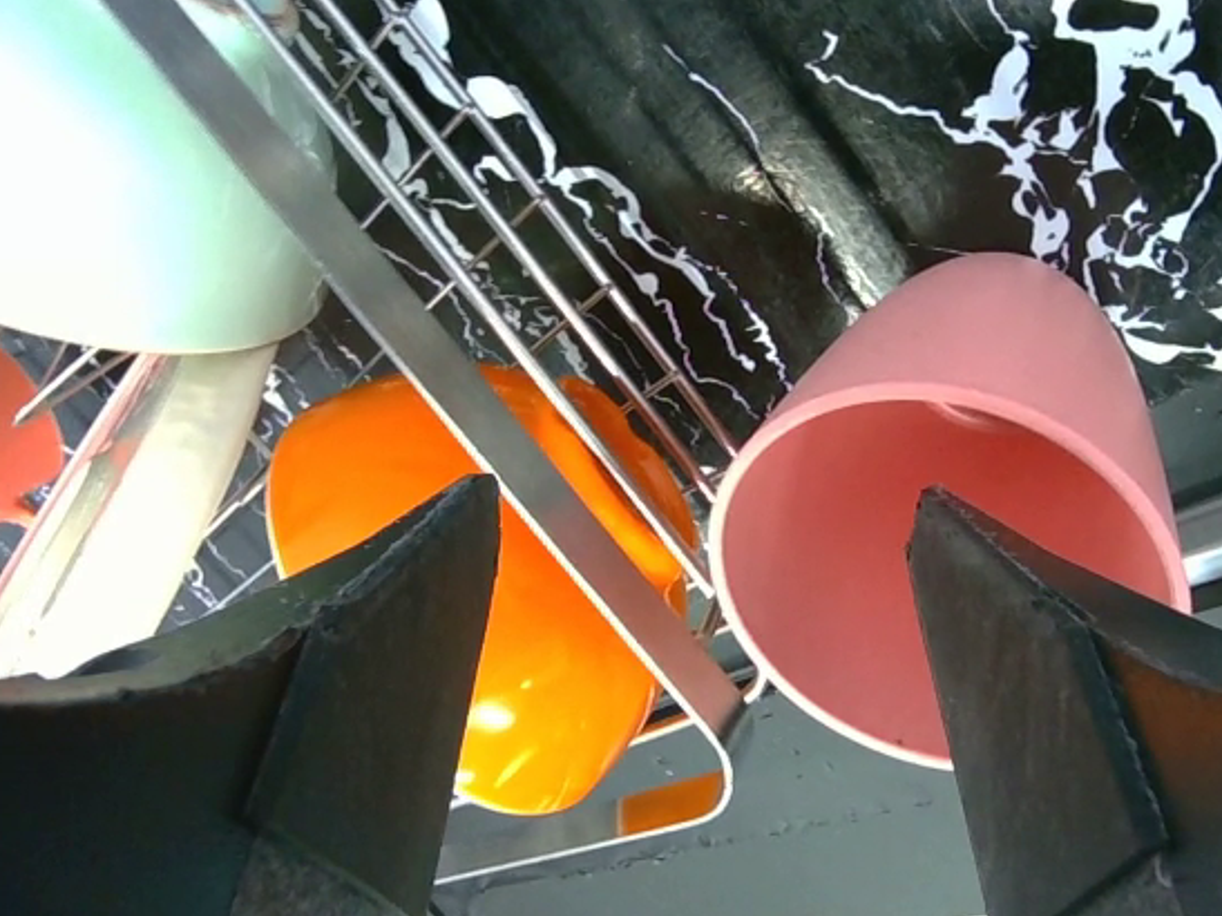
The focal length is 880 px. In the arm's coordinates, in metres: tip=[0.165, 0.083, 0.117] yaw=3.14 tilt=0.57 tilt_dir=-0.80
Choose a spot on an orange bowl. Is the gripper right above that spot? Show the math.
Orange bowl: at (561, 698)
Going straight down, the gripper lands at: (709, 492)
Error right in the picture ≈ -0.030 m
Error up in the picture ≈ -0.053 m
Picture right, in the arm's axes = (cos(yaw), sin(yaw)) = (cos(3.14), sin(3.14)) = (-1.000, 0.002)
Picture up, in the arm's axes = (-sin(yaw), cos(yaw)) = (-0.002, -1.000)
Move = error right × picture right + error up × picture up = -0.030 × (-1.000, 0.002) + (-0.053) × (-0.002, -1.000) = (0.030, 0.053) m
Target = tip + move = (0.165, 0.083) + (0.030, 0.053) = (0.195, 0.136) m
Length of the move = √(0.030² + 0.053²) = 0.061 m
Lined up (within 0.02 m)? 0.061 ≥ 0.02, so no
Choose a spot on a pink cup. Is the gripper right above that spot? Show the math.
Pink cup: at (984, 383)
Going straight down, the gripper lands at: (709, 492)
Error right in the picture ≈ 0.043 m
Error up in the picture ≈ 0.030 m
Picture right, in the arm's axes = (cos(yaw), sin(yaw)) = (cos(3.14), sin(3.14)) = (-1.000, 0.002)
Picture up, in the arm's axes = (-sin(yaw), cos(yaw)) = (-0.002, -1.000)
Move = error right × picture right + error up × picture up = 0.043 × (-1.000, 0.002) + 0.030 × (-0.002, -1.000) = (-0.043, -0.030) m
Target = tip + move = (0.165, 0.083) + (-0.043, -0.030) = (0.122, 0.053) m
Length of the move = √((-0.043)² + (-0.030)²) = 0.052 m
Lined up (within 0.02 m)? 0.052 ≥ 0.02, so no
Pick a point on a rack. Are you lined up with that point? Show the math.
Rack: at (606, 825)
Going straight down, the gripper lands at: (709, 492)
Error right in the picture ≈ -0.027 m
Error up in the picture ≈ -0.100 m
Picture right, in the arm's axes = (cos(yaw), sin(yaw)) = (cos(3.14), sin(3.14)) = (-1.000, 0.002)
Picture up, in the arm's axes = (-sin(yaw), cos(yaw)) = (-0.002, -1.000)
Move = error right × picture right + error up × picture up = -0.027 × (-1.000, 0.002) + (-0.100) × (-0.002, -1.000) = (0.027, 0.100) m
Target = tip + move = (0.165, 0.083) + (0.027, 0.100) = (0.192, 0.183) m
Length of the move = √(0.027² + 0.100²) = 0.104 m
Lined up (within 0.02 m)? 0.104 ≥ 0.02, so no
